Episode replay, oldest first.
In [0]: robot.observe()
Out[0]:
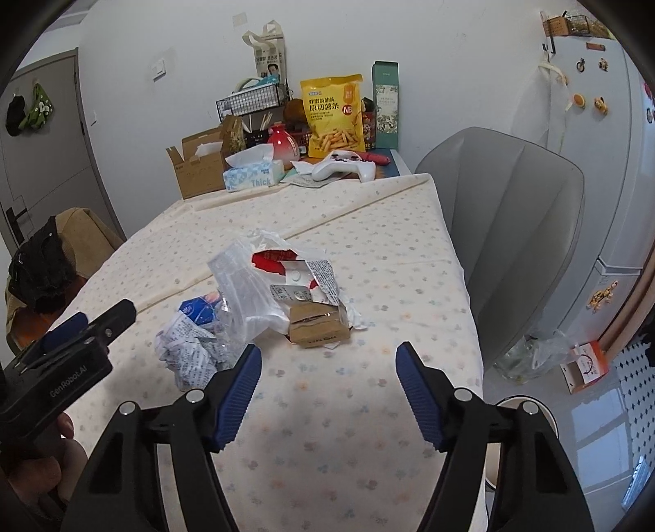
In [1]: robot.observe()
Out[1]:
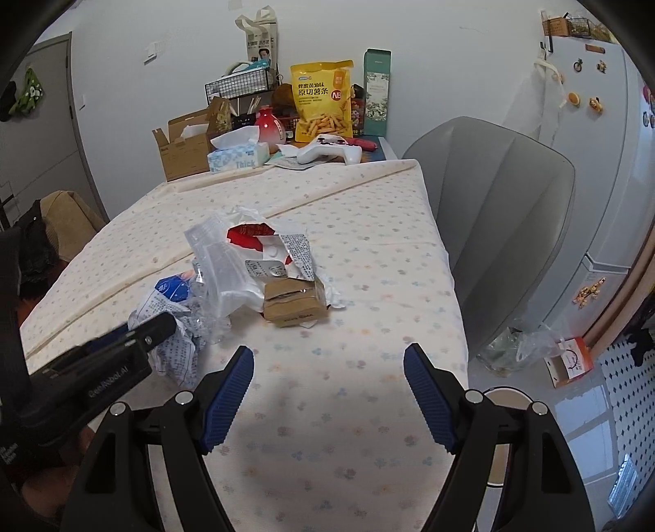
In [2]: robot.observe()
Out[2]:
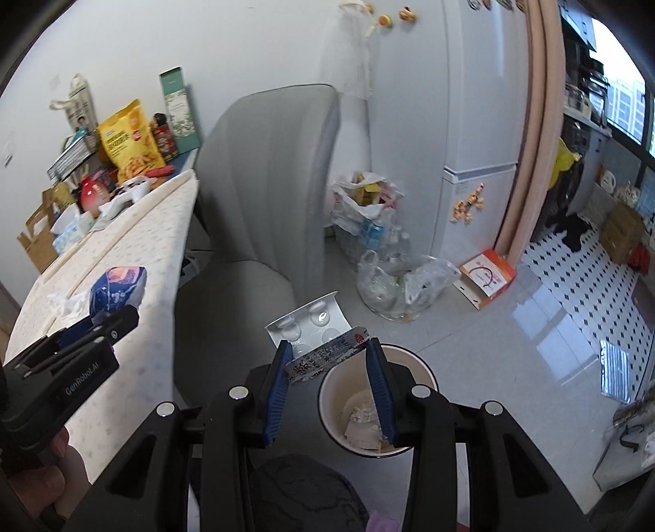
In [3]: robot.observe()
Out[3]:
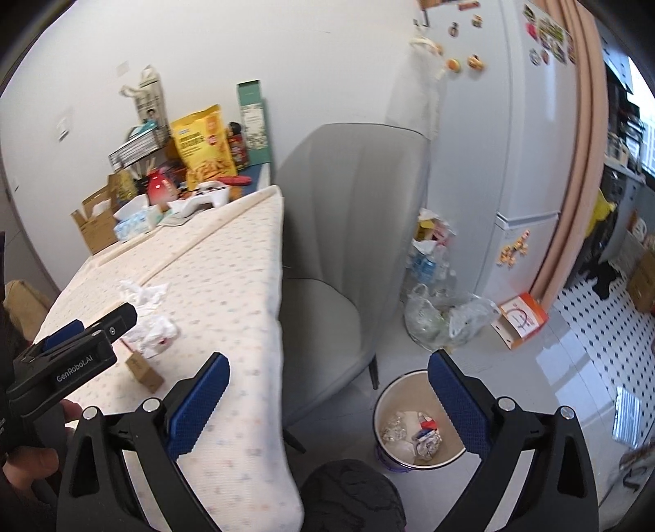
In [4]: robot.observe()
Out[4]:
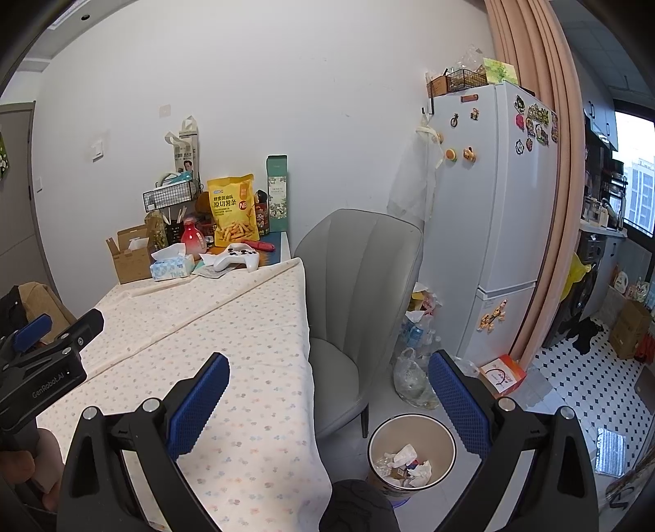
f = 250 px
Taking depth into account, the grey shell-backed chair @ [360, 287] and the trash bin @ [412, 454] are 0.61 m apart.
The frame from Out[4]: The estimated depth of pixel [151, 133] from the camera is 0.87 m.
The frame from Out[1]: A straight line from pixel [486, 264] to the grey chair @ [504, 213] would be 0.13 m long.
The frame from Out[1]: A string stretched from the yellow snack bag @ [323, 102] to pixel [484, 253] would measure 0.64 m.
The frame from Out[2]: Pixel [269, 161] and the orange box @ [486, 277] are 1.01 m apart.
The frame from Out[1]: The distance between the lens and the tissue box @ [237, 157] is 0.53 m.
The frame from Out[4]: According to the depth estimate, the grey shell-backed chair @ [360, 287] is 0.77 m from the camera.
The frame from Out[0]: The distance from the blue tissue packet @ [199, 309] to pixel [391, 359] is 0.21 m.
